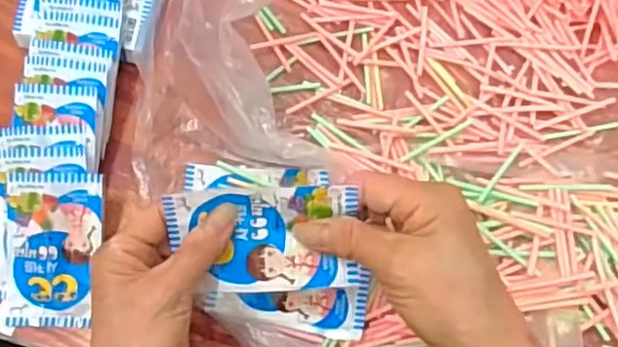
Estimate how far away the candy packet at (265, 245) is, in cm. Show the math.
Edge pixels: (163, 214), (359, 208)
Physical span ≈ 10.8 cm
Span in pixels = √((359 - 163)² + (214 - 208)²) = 196 px
Focal length ≈ 660 px
Distance from the camera = focal length × physical span / span in pixels = 660 × 10.8 / 196 = 36.4 cm
